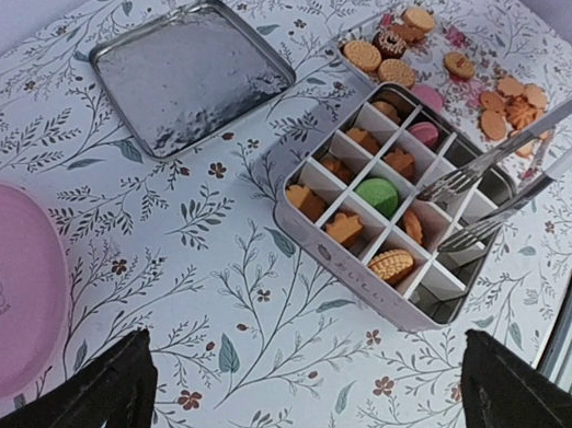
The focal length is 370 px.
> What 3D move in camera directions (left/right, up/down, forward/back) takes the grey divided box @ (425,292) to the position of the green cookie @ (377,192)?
Left: 0.047 meters, up: 0.093 meters, forward: 0.007 meters
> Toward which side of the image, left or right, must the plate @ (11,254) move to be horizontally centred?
Right
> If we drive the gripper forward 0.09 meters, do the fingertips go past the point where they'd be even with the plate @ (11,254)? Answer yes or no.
No
